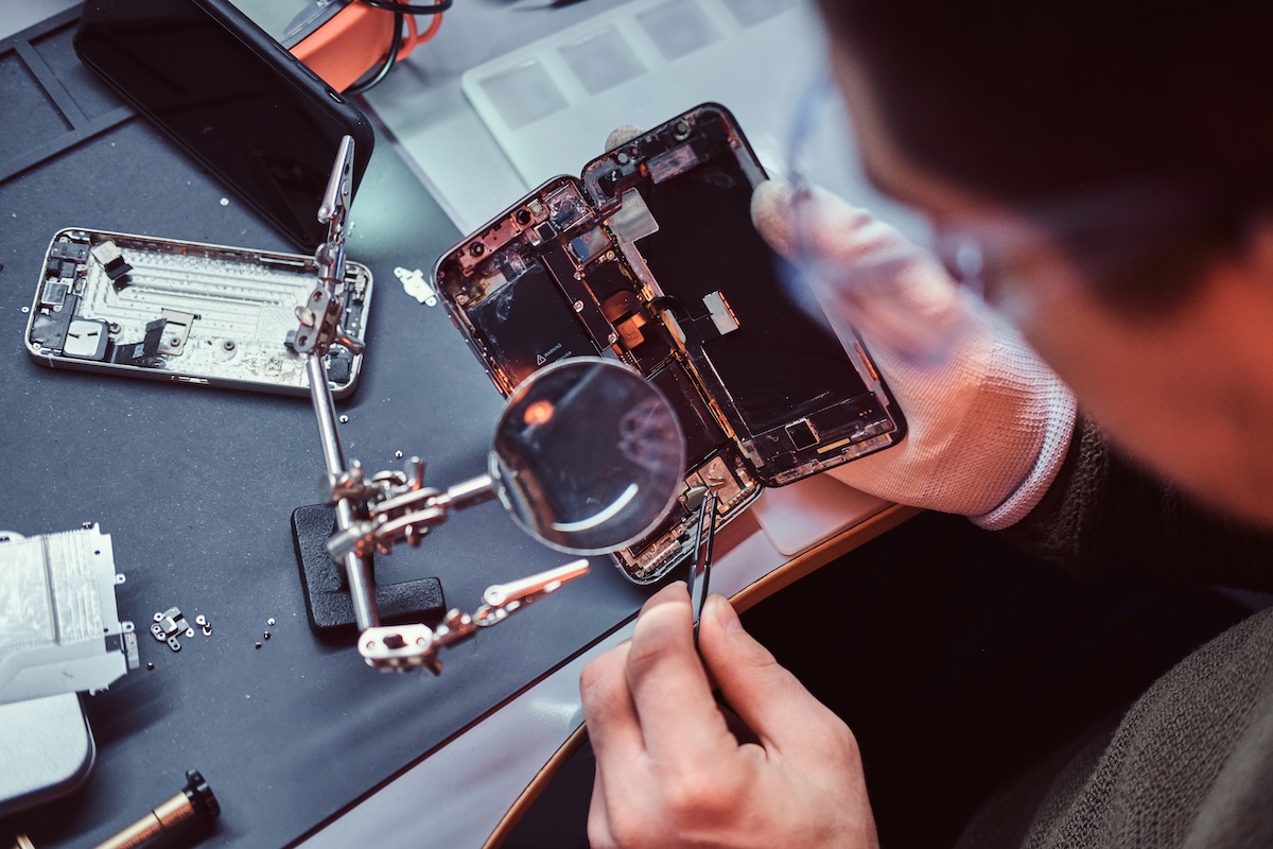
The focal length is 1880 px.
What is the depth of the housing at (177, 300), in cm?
71.4
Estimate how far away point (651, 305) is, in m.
0.66
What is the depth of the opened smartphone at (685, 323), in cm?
68.0
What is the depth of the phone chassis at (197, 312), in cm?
71.4
